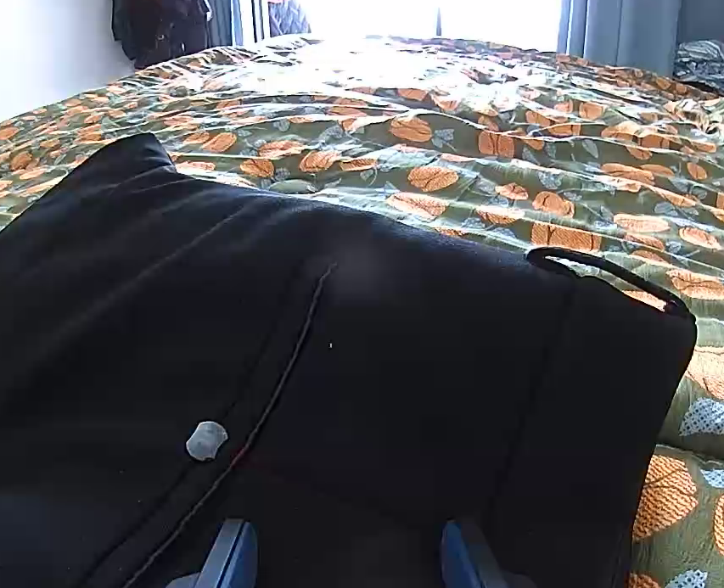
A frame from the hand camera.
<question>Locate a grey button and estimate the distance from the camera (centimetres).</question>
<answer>[205, 439], 13 cm</answer>
